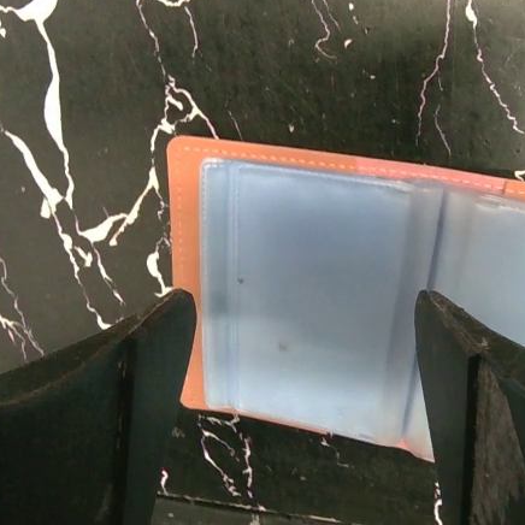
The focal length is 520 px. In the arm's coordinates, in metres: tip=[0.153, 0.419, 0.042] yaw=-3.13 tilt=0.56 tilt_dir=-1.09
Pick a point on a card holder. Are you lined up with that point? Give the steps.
Card holder: pixel (325, 242)
Where the gripper would land: (317, 277)
Error right in the picture ~ 0.002 m
Error up in the picture ~ 0.013 m
Picture right, in the arm's axes = (cos(yaw), sin(yaw)) = (cos(-3.13), sin(-3.13)) = (-1.000, -0.012)
Picture up, in the arm's axes = (-sin(yaw), cos(yaw)) = (0.012, -1.000)
Move = error right * picture right + error up * picture up = 0.002 * (-1.000, -0.012) + 0.013 * (0.012, -1.000) = (-0.002, -0.013) m
New position = tip + move = (0.153, 0.419) + (-0.002, -0.013) = (0.151, 0.406) m
Length of the move = sqrt((-0.002)**2 + (-0.013)**2) = 0.013 m
Lined up (within 0.02 m)? 0.013 < 0.02, so yes
